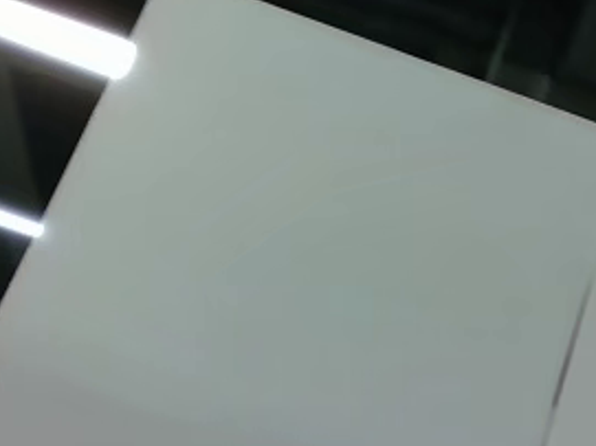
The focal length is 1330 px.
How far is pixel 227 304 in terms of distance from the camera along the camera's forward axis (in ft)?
3.10

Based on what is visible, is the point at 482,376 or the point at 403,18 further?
the point at 403,18

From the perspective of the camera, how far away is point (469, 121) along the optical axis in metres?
1.02

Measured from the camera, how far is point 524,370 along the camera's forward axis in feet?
3.10

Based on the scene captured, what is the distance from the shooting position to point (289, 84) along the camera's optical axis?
1.02m

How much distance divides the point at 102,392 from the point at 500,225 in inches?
12.49

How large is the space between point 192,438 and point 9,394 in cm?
12.6

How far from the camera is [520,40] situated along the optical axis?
10.742 ft

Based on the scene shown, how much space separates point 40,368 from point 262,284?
16.4cm

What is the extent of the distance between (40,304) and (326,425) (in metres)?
0.21

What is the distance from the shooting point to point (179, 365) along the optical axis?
3.023 ft

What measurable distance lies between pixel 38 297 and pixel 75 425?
0.10m

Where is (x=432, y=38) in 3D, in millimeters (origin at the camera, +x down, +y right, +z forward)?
(-470, 341, 3382)

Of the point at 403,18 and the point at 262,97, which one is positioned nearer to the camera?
the point at 262,97

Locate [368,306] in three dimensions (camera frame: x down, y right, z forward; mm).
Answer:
(60, 51, 954)

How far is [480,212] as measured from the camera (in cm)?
99.3

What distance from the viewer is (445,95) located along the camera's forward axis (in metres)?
1.03

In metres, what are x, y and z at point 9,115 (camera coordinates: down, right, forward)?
(-0.339, -0.907, 4.255)

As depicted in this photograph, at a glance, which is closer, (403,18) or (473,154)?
(473,154)

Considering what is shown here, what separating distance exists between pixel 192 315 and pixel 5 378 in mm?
133

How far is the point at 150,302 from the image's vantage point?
938 mm
